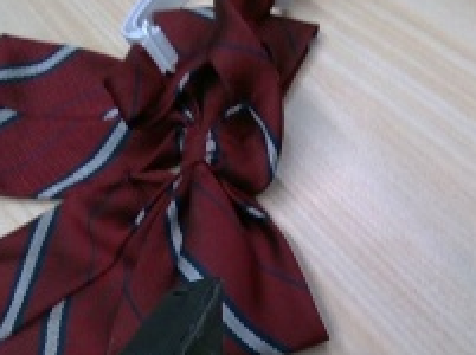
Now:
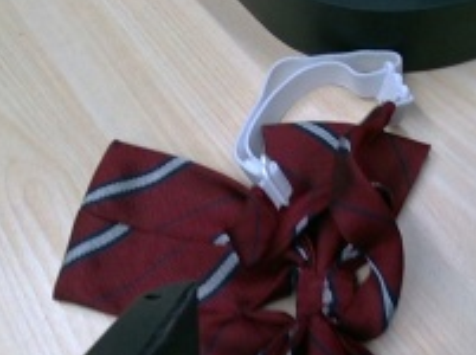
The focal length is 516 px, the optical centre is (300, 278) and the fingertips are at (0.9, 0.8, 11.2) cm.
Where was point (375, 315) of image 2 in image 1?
[259, 164]
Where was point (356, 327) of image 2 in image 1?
[240, 176]
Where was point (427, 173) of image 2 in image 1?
[316, 51]
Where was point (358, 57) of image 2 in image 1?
out of view
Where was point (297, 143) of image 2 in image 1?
[187, 24]
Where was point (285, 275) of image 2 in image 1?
[172, 137]
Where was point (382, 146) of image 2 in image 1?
[271, 26]
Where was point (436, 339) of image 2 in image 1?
[325, 192]
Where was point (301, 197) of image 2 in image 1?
[187, 63]
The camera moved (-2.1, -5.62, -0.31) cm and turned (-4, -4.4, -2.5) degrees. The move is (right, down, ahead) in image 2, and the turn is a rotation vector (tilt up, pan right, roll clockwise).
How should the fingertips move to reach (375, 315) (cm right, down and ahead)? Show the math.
Same point in image 1: (259, 164)
Lens distortion: small
With the camera's turn undone = (259, 164) rotated by (4, 4.4, 2.5) degrees = (304, 125)
Shift in y = 125 - 315 = -190 px
Pixels from centre = 125 - 278 = -153 px
Depth = (focal length * move down - pixels from centre * move ahead) / shift = (516 * (-5.62) - (-153) * (-0.31)) / (-190) = (-2899.92 - 47.43) / (-190) = -2947.35 / (-190) = 15.5 cm
Right of the camera = (x - centre x) * depth / focal length = (375 - 300) * 15.5 / 516 = 2.3 cm
Down from the camera = (y - centre y) * depth / focal length = (315 - 278) * 15.5 / 516 = 1.1 cm
Offset = (right, down, depth) - fingertips = (2.3, 1.1, 15.5) - (0.9, 0.8, 11.2) = (1.4, 0.3, 4.3) cm
Would closing now pinch that exact spot? no
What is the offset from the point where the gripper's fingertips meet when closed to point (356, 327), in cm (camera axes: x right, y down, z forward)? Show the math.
Same point in image 1: (240, 176)
Lens distortion: small
With the camera's turn undone = (240, 176) rotated by (4, 4.4, 2.5) degrees = (285, 137)
Shift in y = 137 - 327 = -190 px
Pixels from centre = 137 - 278 = -141 px
Depth = (focal length * move down - pixels from centre * move ahead) / shift = (516 * (-5.62) - (-141) * (-0.31)) / (-190) = (-2899.92 - 43.71) / (-190) = -2943.63 / (-190) = 15.5 cm
Right of the camera = (x - centre x) * depth / focal length = (356 - 300) * 15.5 / 516 = 1.7 cm
Down from the camera = (y - centre y) * depth / focal length = (327 - 278) * 15.5 / 516 = 1.5 cm
Offset = (right, down, depth) - fingertips = (1.7, 1.5, 15.5) - (0.9, 0.8, 11.2) = (0.8, 0.7, 4.3) cm
Would closing now pinch that exact spot? no
